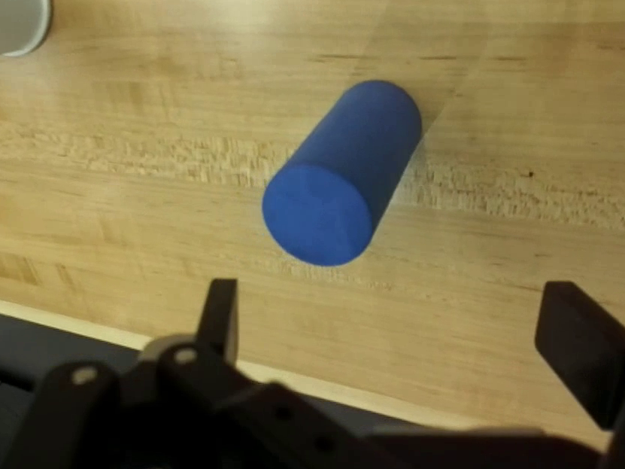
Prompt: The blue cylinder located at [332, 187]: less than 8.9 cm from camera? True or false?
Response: False.

